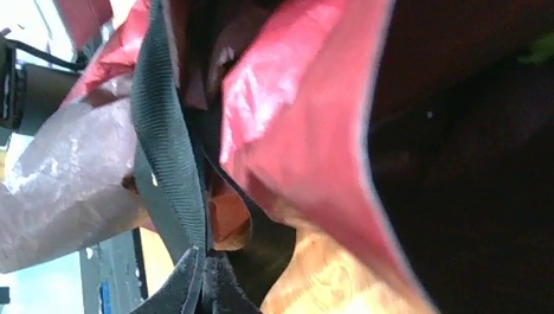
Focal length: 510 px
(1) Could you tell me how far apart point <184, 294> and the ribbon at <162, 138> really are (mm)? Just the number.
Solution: 46
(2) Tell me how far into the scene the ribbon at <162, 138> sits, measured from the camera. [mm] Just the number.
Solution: 132
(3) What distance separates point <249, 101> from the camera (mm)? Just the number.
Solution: 109
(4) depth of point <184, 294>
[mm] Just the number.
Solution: 102
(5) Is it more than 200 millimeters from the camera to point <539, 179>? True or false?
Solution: False.
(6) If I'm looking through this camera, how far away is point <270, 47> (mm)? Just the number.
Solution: 107
